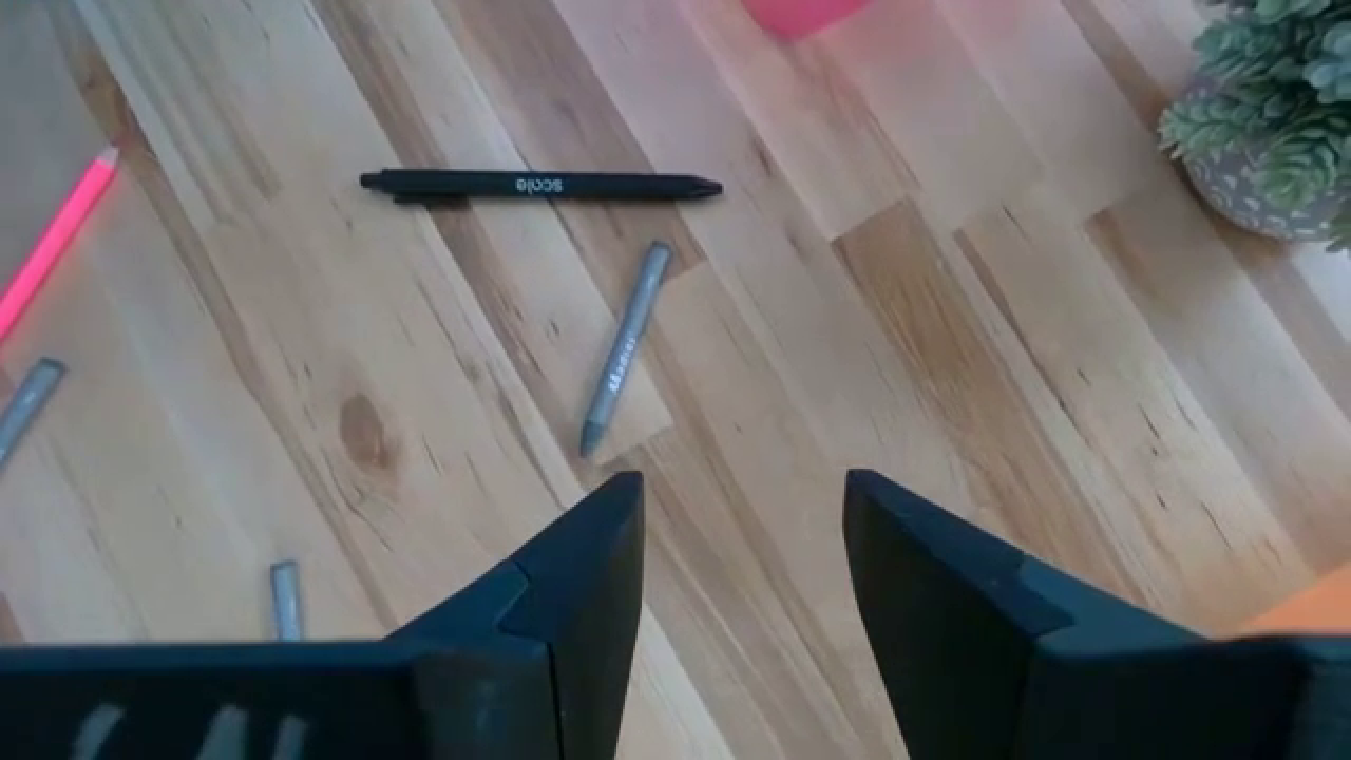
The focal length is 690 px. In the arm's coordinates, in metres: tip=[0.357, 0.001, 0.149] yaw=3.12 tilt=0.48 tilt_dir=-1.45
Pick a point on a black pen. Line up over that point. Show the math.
Black pen: at (541, 188)
Spot straight below the gripper: (747, 478)
Offset right in the picture ~ -0.080 m
Offset up in the picture ~ 0.114 m
Picture right, in the arm's axes = (cos(yaw), sin(yaw)) = (cos(3.12), sin(3.12)) = (-1.000, 0.022)
Picture up, in the arm's axes = (-sin(yaw), cos(yaw)) = (-0.022, -1.000)
Move = offset right * picture right + offset up * picture up = -0.080 * (-1.000, 0.022) + 0.114 * (-0.022, -1.000) = (0.077, -0.116) m
Target = tip + move = (0.357, 0.001) + (0.077, -0.116) = (0.434, -0.115) m
Distance to move = sqrt(0.077**2 + (-0.116)**2) = 0.139 m
Lined up before the move (within 0.02 m)? 0.139 >= 0.02, so no
